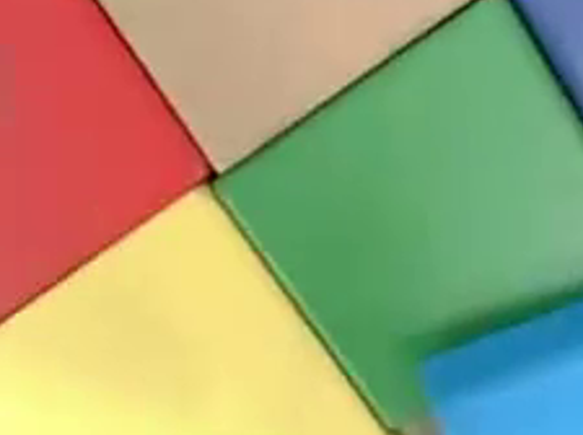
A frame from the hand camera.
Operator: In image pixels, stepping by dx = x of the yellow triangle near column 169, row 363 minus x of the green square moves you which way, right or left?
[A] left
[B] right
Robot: A
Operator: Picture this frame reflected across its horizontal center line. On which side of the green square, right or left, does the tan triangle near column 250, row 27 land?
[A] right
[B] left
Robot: B
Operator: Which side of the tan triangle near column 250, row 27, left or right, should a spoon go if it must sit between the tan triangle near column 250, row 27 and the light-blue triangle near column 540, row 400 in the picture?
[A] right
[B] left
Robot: A
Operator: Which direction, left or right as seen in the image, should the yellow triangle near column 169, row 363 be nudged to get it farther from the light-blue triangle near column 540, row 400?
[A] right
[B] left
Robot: B
